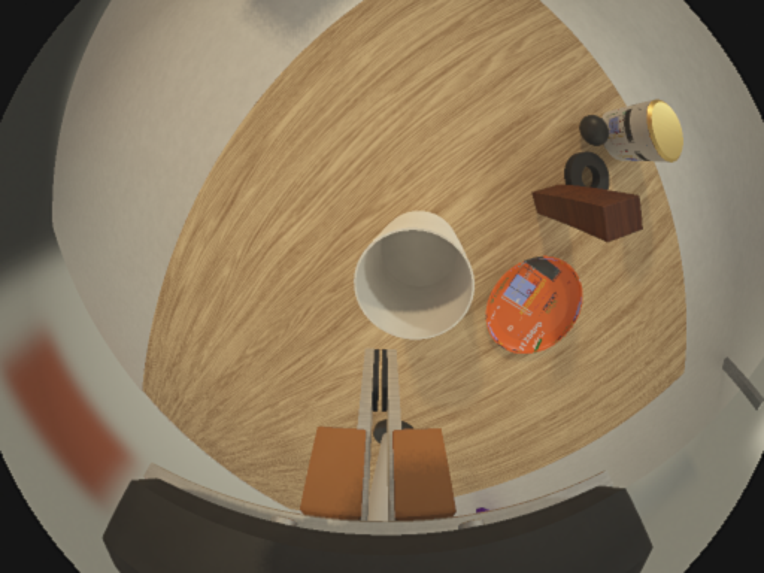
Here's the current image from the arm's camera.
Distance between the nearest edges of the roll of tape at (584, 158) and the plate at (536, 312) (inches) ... 3.4
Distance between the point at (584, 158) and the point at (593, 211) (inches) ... 6.0
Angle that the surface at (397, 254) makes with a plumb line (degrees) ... 90
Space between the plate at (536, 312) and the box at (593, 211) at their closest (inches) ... 2.2
